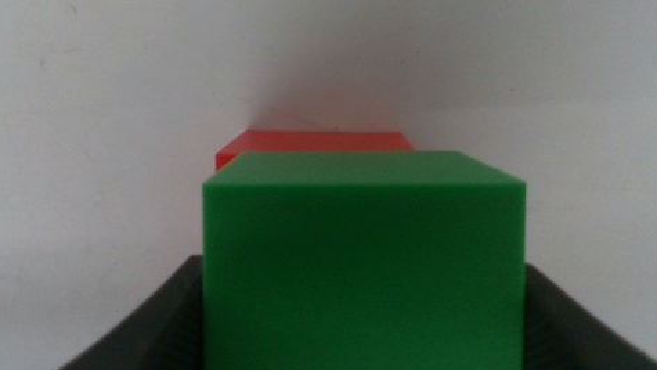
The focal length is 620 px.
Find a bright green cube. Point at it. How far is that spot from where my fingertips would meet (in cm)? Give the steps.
Where the fingertips would meet: at (351, 310), depth: about 11.9 cm
Bright green cube: at (364, 261), depth: about 9.7 cm
Ahead = object depth - fingertip depth = 9.7 - 11.9 = -2.2 cm
Right of the fingertips: about 0.1 cm
Down from the fingertips: about -1.3 cm
Total distance = sqrt(ahead^2 + right^2 + down^2) = sqrt((-2.2)^2 + 0.1^2 + (-1.3)^2) = 2.6 cm
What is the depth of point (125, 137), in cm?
19.4
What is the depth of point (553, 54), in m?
0.188
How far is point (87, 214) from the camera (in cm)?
19.7
